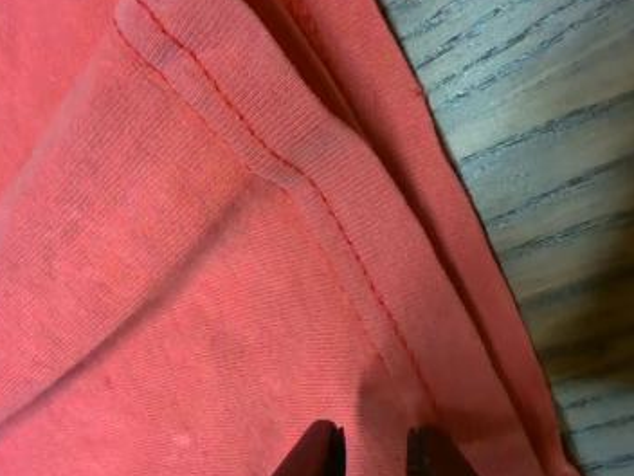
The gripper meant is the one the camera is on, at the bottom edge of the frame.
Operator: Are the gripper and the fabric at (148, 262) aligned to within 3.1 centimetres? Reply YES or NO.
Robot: NO
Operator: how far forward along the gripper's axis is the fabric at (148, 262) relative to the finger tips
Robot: I'd say 2.7 centimetres.
